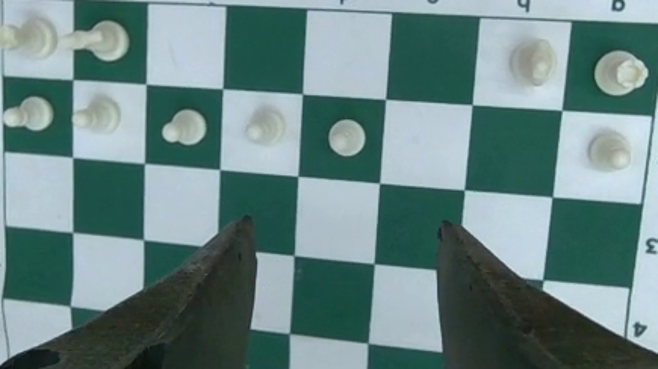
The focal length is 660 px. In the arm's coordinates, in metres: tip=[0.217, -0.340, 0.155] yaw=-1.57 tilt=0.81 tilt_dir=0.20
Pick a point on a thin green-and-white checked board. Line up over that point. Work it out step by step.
Thin green-and-white checked board: at (374, 44)
Going straight down, the gripper lands at: (410, 165)
Error right in the image ≈ -0.017 m
Error up in the image ≈ 0.052 m
Image right, in the arm's axes = (cos(yaw), sin(yaw)) = (cos(-1.57), sin(-1.57)) = (0.001, -1.000)
Image up, in the arm's axes = (-sin(yaw), cos(yaw)) = (1.000, 0.001)
Move = error right * image right + error up * image up = -0.017 * (0.001, -1.000) + 0.052 * (1.000, 0.001) = (0.052, 0.017) m
New position = tip + move = (0.217, -0.340) + (0.052, 0.017) = (0.269, -0.323) m
Length of the move = sqrt(0.052^2 + 0.017^2) = 0.055 m
Lined up already (within 0.02 m)? 0.055 >= 0.02, so no
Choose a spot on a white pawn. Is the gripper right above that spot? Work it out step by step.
White pawn: at (31, 117)
Going straight down, the gripper lands at: (410, 165)
Error right in the image ≈ -0.179 m
Error up in the image ≈ 0.018 m
Image right, in the arm's axes = (cos(yaw), sin(yaw)) = (cos(-1.57), sin(-1.57)) = (0.001, -1.000)
Image up, in the arm's axes = (-sin(yaw), cos(yaw)) = (1.000, 0.001)
Move = error right * image right + error up * image up = -0.179 * (0.001, -1.000) + 0.018 * (1.000, 0.001) = (0.018, 0.179) m
New position = tip + move = (0.217, -0.340) + (0.018, 0.179) = (0.235, -0.161) m
Length of the move = sqrt(0.018^2 + 0.179^2) = 0.180 m
Lined up (within 0.02 m)? 0.180 >= 0.02, so no
